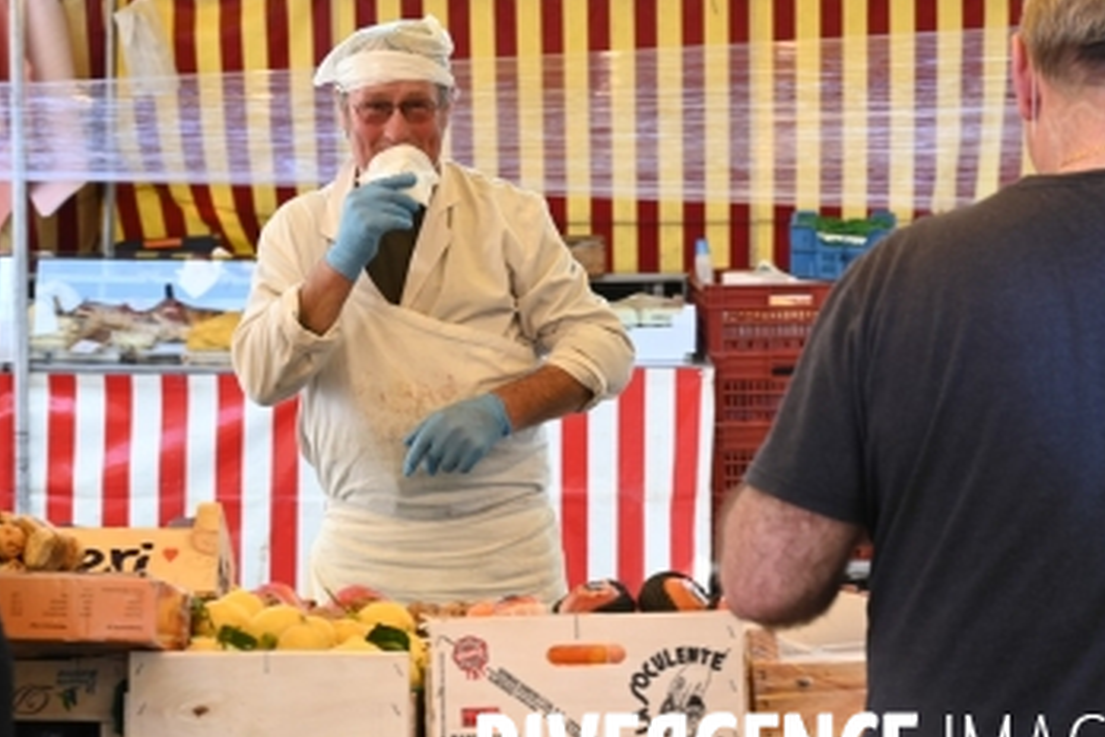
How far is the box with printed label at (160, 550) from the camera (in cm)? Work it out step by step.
Endpoints: (77, 569), (230, 540)
Actual size ≈ 29.6 cm
Size in pixels = √((230 − 77)² + (569 − 540)²) = 156 px
Focal length ≈ 1900 px
Distance = focal length × actual size / size in pixels = 1900 × 29.6 / 156 = 360.5 cm
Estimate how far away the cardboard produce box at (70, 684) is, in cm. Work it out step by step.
Endpoints: (13, 686), (124, 684)
Actual size ≈ 18.3 cm
Size in pixels = √((124 − 13)² + (686 − 684)²) = 111 px
Distance = focal length × actual size / size in pixels = 1900 × 18.3 / 111 = 313.2 cm
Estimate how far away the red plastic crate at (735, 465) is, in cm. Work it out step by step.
Endpoints: (761, 420), (713, 510)
Actual size ≈ 40.1 cm
Size in pixels = √((761 − 713)² + (510 − 420)²) = 102 px
Distance = focal length × actual size / size in pixels = 1900 × 40.1 / 102 = 747.0 cm
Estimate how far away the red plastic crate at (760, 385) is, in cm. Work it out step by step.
Endpoints: (713, 362), (797, 362)
Actual size ≈ 33.5 cm
Size in pixels = 797 − 713 = 84 px
Distance = focal length × actual size / size in pixels = 1900 × 33.5 / 84 = 757.7 cm
